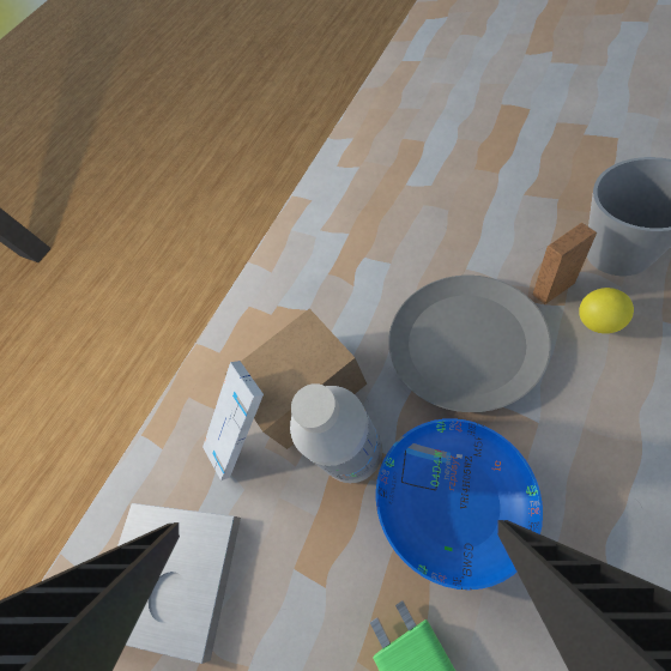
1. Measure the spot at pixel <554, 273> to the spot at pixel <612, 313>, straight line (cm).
6
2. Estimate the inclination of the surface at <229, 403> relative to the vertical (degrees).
44
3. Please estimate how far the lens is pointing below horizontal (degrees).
58
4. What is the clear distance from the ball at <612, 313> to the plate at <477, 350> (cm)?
3
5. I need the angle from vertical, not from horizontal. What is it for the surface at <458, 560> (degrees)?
62
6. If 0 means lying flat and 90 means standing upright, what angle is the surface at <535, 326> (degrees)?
26
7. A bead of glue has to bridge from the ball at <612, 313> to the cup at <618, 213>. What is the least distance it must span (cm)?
3
